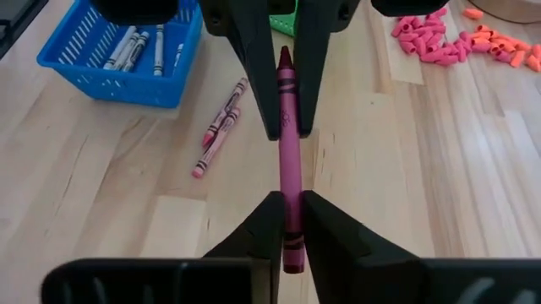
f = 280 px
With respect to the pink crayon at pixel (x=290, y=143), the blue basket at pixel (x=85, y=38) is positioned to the left in the frame.
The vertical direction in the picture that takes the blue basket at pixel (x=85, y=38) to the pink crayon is down.
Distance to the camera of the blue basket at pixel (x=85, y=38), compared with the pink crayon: farther.
